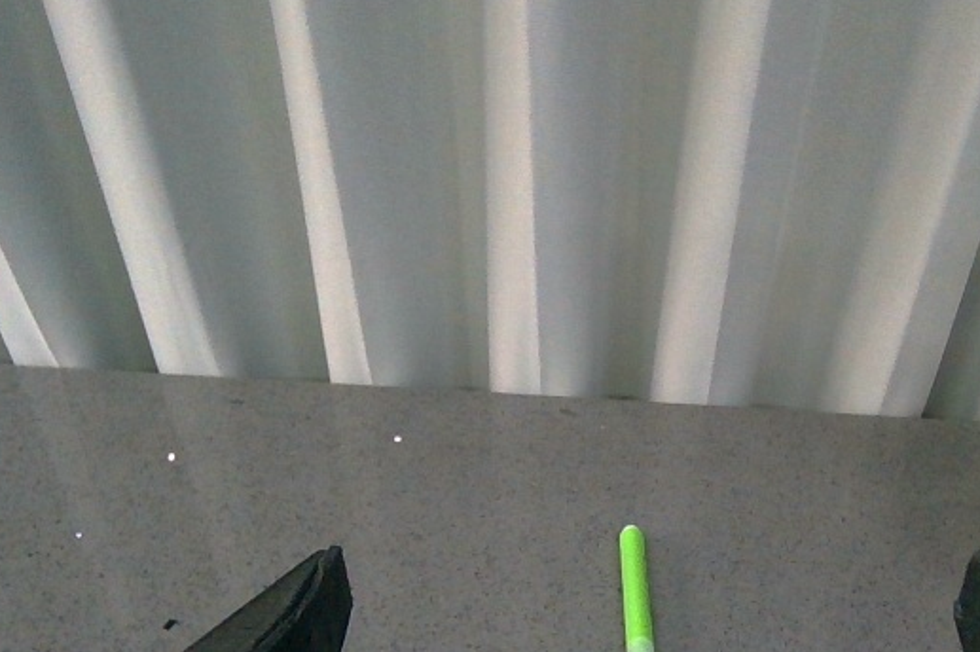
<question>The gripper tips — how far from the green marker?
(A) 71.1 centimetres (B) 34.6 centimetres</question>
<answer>B</answer>
